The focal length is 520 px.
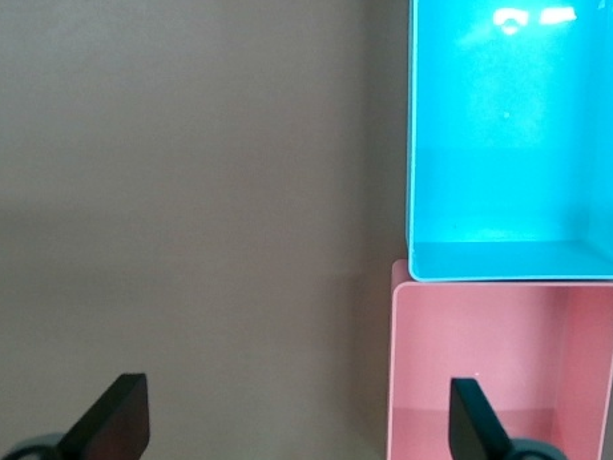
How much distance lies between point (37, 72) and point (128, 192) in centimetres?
16.7

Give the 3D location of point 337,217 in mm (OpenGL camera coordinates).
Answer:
(37, 16, -616)

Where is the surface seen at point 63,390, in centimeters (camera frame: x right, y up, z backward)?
(-31.7, -20.9, -70.1)

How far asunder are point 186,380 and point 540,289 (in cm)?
46.4

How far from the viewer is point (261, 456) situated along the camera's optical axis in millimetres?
712

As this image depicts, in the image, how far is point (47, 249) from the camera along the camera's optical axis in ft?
2.127

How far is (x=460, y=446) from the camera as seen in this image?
0.136m

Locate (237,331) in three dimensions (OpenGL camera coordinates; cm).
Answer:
(-8.6, -12.8, -66.4)

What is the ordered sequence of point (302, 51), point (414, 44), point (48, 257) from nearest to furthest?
1. point (414, 44)
2. point (302, 51)
3. point (48, 257)

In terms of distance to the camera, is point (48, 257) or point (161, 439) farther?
point (161, 439)

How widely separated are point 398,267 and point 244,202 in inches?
7.82

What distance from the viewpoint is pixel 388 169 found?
0.596m

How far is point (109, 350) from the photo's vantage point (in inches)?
26.80

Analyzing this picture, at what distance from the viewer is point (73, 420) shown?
0.713 metres

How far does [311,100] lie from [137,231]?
0.864ft

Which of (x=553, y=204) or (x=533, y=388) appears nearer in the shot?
(x=553, y=204)

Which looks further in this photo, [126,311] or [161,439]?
[161,439]

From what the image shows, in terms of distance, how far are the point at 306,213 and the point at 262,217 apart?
5.3 cm

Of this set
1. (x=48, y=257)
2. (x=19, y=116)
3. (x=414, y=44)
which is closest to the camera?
(x=414, y=44)

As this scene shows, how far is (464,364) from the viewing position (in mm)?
657

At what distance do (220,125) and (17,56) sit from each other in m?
0.239

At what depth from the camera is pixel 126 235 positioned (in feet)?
2.092

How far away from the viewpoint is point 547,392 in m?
0.661
